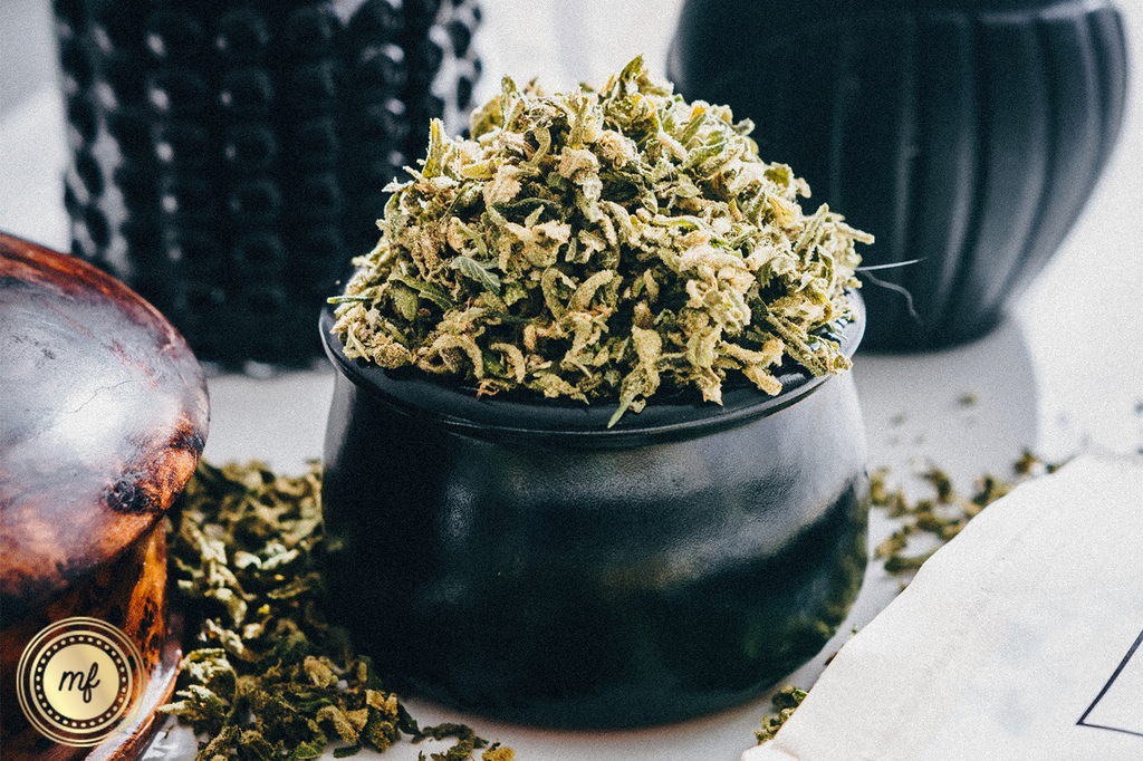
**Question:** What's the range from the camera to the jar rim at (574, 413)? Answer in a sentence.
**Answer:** The estimated depth of the jar rim at (574, 413) from the camera is 7.0 in.

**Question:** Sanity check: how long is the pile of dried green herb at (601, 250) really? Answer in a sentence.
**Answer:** The maximum extent of the pile of dried green herb at (601, 250) is roughly 2.5 in.

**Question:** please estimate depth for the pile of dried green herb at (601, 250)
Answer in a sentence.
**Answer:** Looking through the camera, the pile of dried green herb at (601, 250) is about 7.3 in away.

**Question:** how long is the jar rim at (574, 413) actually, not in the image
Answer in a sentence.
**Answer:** The longest visible dimension of the jar rim at (574, 413) is 2.3 in.

